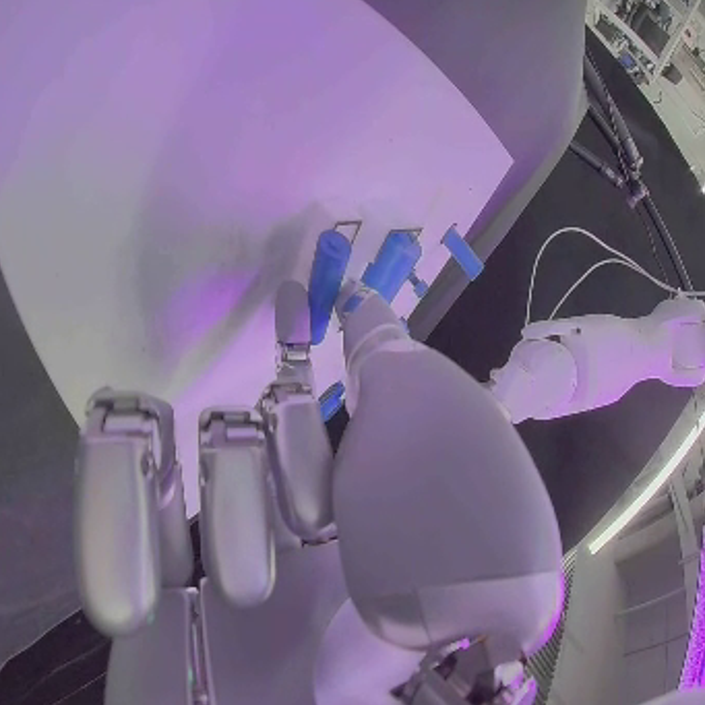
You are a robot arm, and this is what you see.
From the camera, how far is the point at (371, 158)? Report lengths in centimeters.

12cm or so.

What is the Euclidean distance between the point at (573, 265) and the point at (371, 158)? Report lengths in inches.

Roughly 29in in a straight line.

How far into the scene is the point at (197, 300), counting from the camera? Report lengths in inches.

Depth: 4in.

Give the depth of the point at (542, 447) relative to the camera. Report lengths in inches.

Approximately 34in.

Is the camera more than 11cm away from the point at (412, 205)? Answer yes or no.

Yes

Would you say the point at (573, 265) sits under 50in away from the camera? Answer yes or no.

Yes

